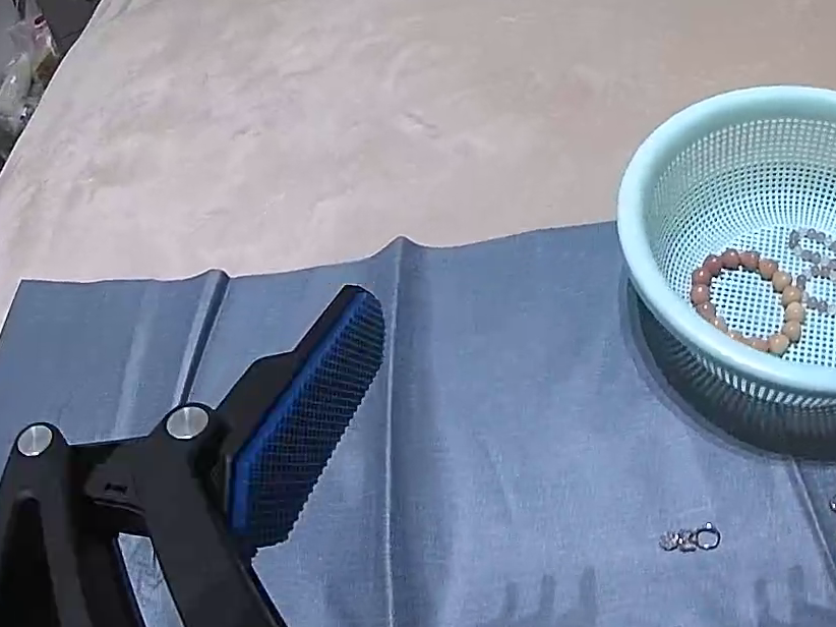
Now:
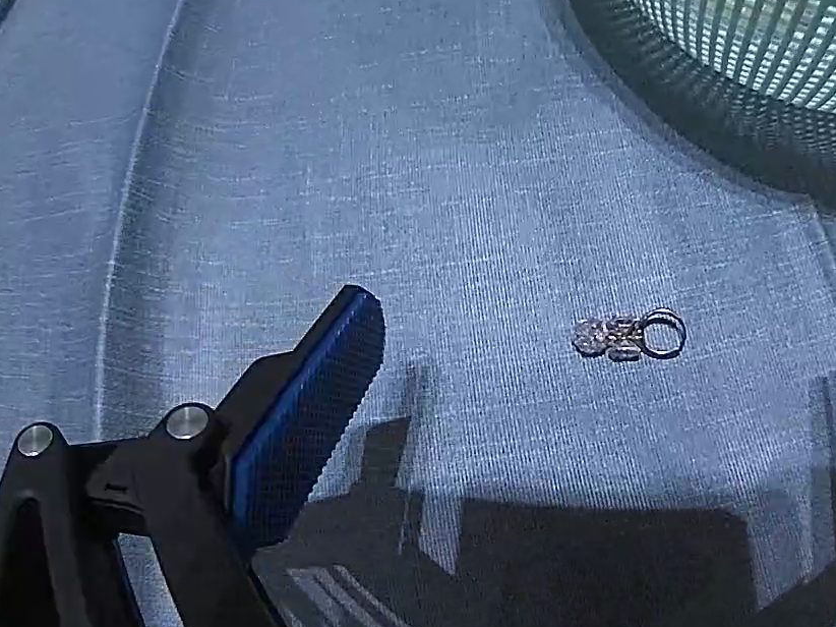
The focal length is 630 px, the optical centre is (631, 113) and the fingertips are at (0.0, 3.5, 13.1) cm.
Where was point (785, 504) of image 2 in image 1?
[776, 622]
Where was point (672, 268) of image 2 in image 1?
[713, 502]
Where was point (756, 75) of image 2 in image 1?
[757, 395]
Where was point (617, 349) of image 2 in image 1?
[684, 546]
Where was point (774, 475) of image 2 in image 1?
[771, 607]
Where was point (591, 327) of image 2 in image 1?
[669, 536]
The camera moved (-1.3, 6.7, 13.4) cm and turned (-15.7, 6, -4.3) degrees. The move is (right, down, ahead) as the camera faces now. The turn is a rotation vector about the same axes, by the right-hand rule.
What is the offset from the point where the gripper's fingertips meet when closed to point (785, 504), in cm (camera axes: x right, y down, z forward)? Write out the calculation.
Match in image 1: (776, 622)
Lens distortion: too large to triangulate
Depth ≈ 12.6 cm
Right of the camera ≈ 3.7 cm
Down from the camera ≈ 9.3 cm
From the fingertips = (right, down, depth) − fingertips = (3.7, 9.3, 12.6) − (0.0, 3.5, 13.1) = (3.7, 5.8, -0.5) cm
If I closed now, would that point be between the fingertips? no
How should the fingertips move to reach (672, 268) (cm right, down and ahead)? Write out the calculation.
Match in image 1: (713, 502)
Lens distortion: too large to triangulate
Depth ≈ 16.0 cm
Right of the camera = (x − centre x) × depth ÷ focal length = (672 − 631) × 16.0 ÷ 630 = 1.0 cm
Down from the camera = (y − centre y) × depth ÷ focal length = (268 − 113) × 16.0 ÷ 630 = 3.9 cm
From the fingertips = (right, down, depth) − fingertips = (1.0, 3.9, 16.0) − (0.0, 3.5, 13.1) = (1.0, 0.4, 2.9) cm
If I closed now, would that point be between the fingertips? no
